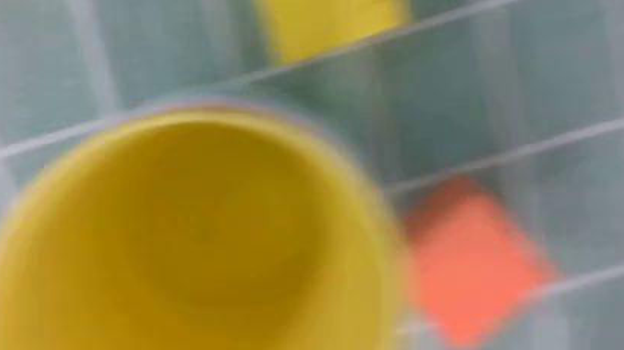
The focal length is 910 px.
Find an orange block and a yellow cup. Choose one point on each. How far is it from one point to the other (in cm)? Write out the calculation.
Orange block: at (479, 267), depth ≈ 29.0 cm
Yellow cup: at (196, 267), depth ≈ 30.0 cm
Offset across the image ≈ 9.0 cm
Depth offset = 30.0 - 29.0 = 1.0 cm
Total distance = √(offset across the image² + depth offset²) = √(9.0² + 1.0²) = 9.1 cm
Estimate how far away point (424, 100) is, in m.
0.32
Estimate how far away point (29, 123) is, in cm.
31.4
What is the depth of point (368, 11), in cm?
27.4
